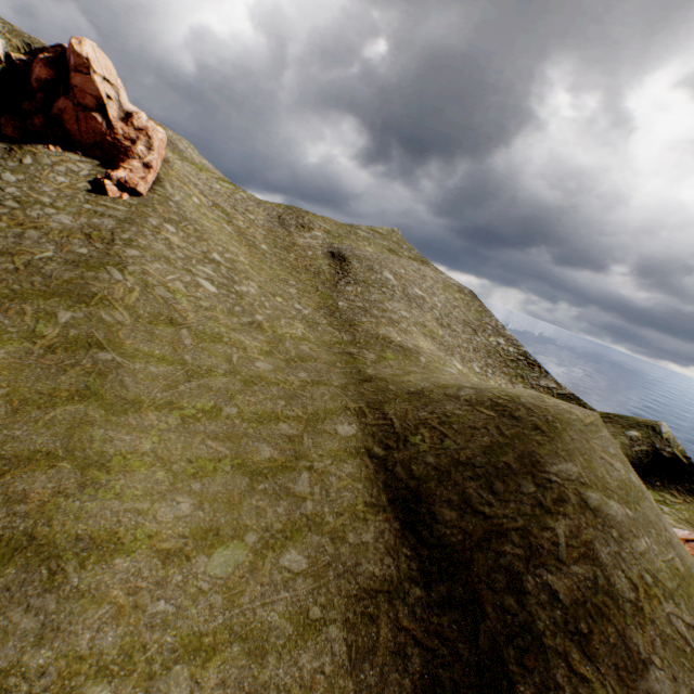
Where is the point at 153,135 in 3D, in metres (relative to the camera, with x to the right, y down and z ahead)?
(-17.18, -18.81, 30.80)

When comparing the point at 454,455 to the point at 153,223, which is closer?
the point at 454,455

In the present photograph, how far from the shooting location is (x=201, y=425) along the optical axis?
16422 millimetres

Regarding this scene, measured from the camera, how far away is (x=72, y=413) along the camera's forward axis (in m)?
14.2

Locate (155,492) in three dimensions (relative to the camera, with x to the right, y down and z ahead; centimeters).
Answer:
(-721, 549, 1307)

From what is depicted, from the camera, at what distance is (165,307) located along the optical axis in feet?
69.3

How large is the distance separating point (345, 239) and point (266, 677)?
50.1 metres

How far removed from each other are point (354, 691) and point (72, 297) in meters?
21.2

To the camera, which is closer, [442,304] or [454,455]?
[454,455]

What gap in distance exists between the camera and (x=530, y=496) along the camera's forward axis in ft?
48.1

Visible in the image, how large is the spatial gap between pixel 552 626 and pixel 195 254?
29.5m

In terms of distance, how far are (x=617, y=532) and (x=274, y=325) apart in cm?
2283

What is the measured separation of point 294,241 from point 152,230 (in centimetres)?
2141

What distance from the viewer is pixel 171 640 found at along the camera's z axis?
10.4 meters

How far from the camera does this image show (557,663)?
11.1 m

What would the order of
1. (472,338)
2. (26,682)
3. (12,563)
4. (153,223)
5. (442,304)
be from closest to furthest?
(26,682)
(12,563)
(153,223)
(472,338)
(442,304)

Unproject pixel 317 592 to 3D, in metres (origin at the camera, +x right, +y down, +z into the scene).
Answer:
(-1.08, 8.86, 12.52)

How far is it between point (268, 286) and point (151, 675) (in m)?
26.4

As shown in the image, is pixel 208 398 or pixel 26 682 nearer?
pixel 26 682

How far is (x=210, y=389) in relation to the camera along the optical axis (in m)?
18.4

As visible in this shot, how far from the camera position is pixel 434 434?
58.5 feet

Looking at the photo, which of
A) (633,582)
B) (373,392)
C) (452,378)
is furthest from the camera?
(452,378)

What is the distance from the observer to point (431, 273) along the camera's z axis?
58250 mm
